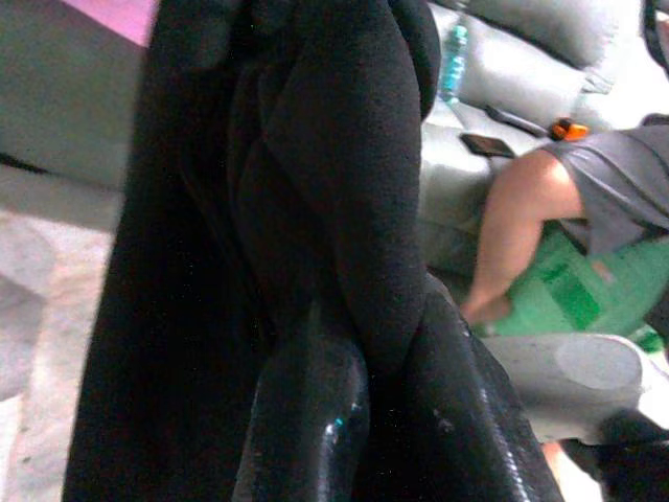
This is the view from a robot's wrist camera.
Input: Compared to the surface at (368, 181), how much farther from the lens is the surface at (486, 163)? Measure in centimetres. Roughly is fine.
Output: 103 centimeters
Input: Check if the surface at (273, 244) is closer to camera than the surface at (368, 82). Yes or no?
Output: no
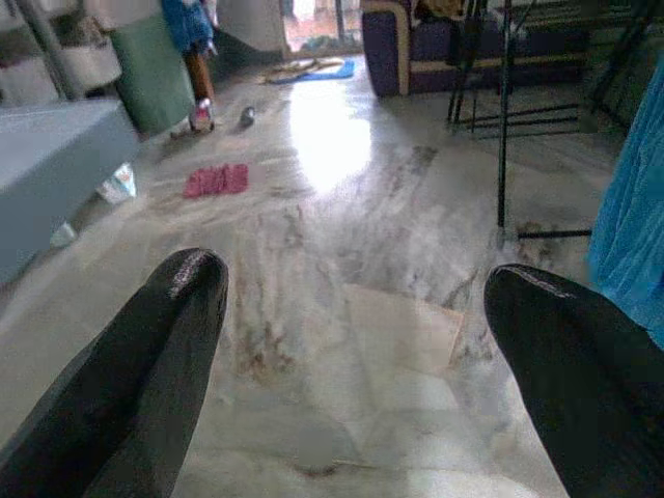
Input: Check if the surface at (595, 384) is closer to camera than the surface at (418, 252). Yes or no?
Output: yes
